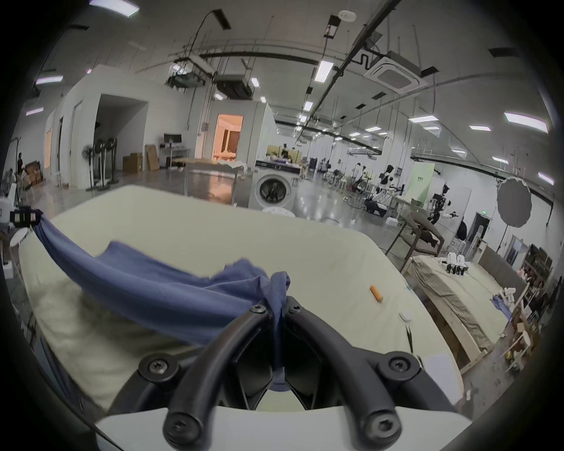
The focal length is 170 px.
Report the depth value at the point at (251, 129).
approx. 6061 millimetres
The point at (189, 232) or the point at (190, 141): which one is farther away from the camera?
the point at (190, 141)
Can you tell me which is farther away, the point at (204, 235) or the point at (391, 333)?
the point at (204, 235)
